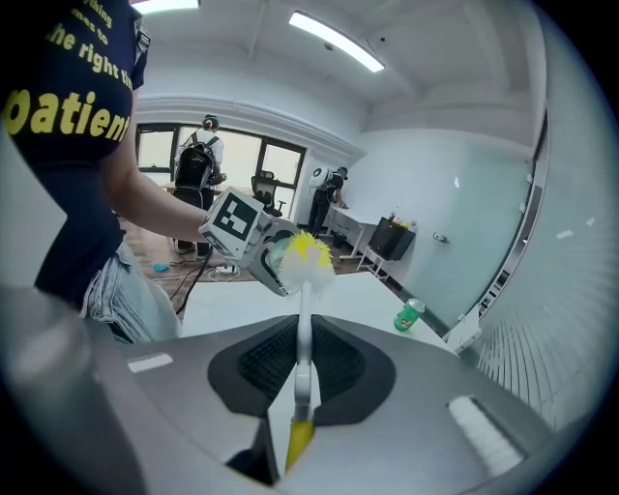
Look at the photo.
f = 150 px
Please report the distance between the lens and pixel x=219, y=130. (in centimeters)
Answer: Approx. 211.9 cm
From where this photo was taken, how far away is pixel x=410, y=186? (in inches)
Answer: Approx. 75.1 in
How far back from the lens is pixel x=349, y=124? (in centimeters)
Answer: Approx. 267.4 cm
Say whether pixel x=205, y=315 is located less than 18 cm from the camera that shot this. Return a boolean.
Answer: False
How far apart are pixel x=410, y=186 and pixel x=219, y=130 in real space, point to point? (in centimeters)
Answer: Approx. 357.2 cm
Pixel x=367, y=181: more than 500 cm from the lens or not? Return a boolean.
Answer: False
